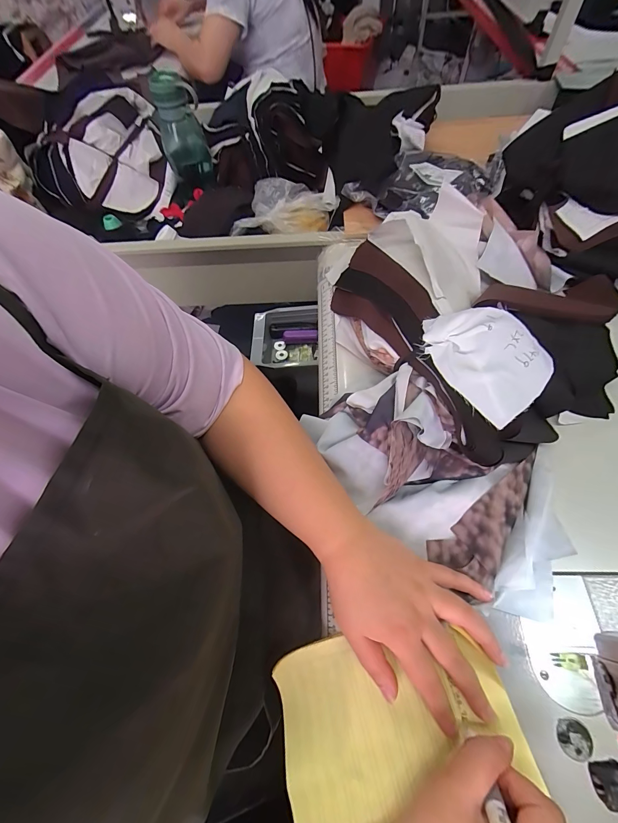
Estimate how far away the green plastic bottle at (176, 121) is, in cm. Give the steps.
Opposite edges: (162, 70), (197, 186)
True size ≈ 25.2 cm
Apparent size = √((197 - 162)² + (186 - 70)²) = 121 px
Focal length ≈ 330 px
Distance = focal length · true size / apparent size = 330 · 25.2 / 121 = 68.7 cm
